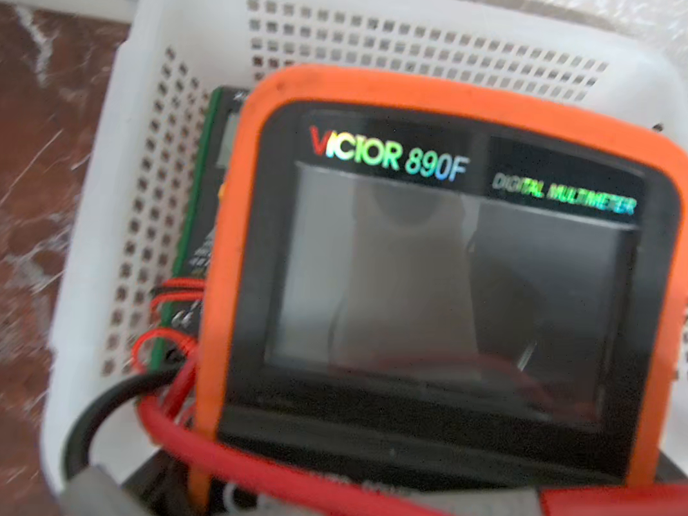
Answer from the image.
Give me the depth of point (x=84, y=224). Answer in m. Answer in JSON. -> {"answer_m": 0.213}
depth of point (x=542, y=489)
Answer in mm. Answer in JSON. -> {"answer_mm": 63}
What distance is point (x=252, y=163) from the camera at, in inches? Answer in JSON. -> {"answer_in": 2.7}
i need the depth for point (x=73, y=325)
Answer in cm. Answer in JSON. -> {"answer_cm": 20.7}
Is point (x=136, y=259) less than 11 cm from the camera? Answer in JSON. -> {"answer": false}
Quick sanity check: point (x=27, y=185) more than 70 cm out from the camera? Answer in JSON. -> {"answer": false}
